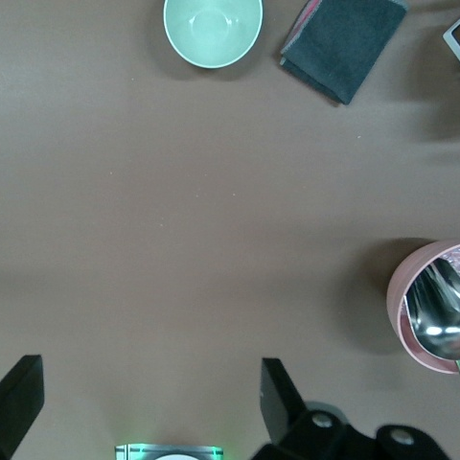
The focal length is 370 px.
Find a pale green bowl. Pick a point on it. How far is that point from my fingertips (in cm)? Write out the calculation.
Where the fingertips would meet: pixel (155, 366), depth ~ 16.4 cm
Pale green bowl: pixel (210, 33), depth ~ 48.8 cm
Ahead = object depth - fingertip depth = 48.8 - 16.4 = 32.4 cm
Right of the fingertips ~ 5.1 cm
Down from the fingertips ~ -32.2 cm
Straight-line distance = sqrt(ahead**2 + right**2 + down**2) = sqrt(32.4**2 + 5.1**2 + (-32.2)**2) = 46.0 cm
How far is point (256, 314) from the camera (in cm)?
60.0
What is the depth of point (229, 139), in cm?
53.3
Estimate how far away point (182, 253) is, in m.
0.576
